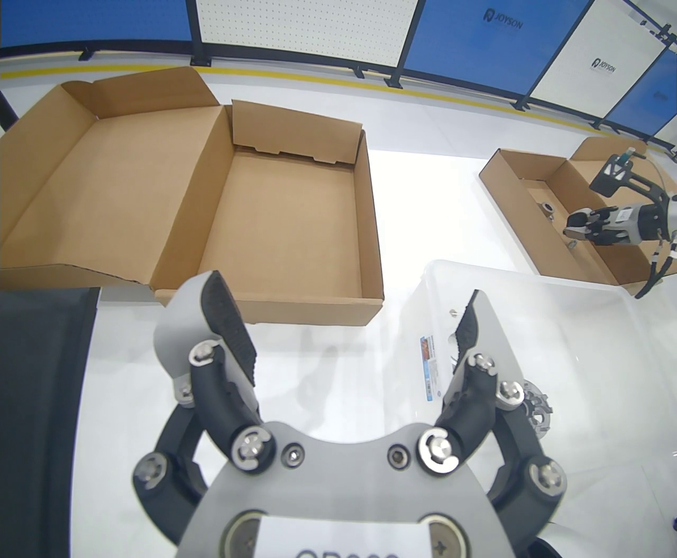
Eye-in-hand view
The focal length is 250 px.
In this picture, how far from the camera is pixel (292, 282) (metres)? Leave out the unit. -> 0.33
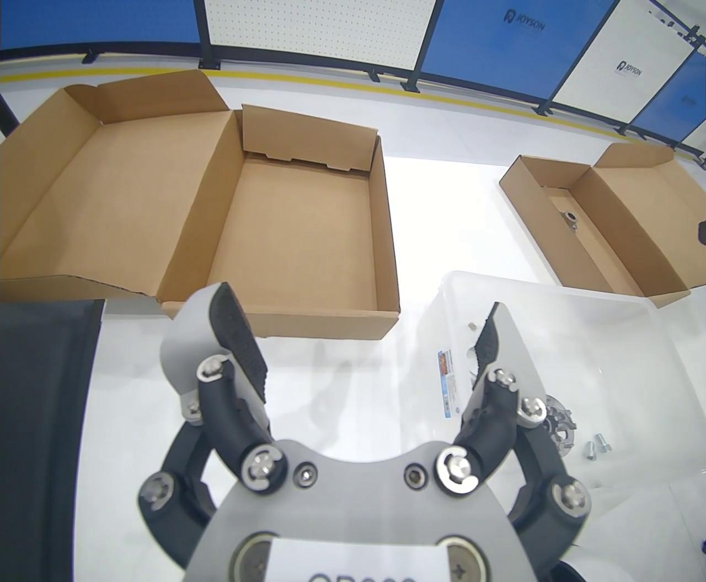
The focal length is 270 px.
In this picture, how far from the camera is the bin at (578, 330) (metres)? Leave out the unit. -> 0.37
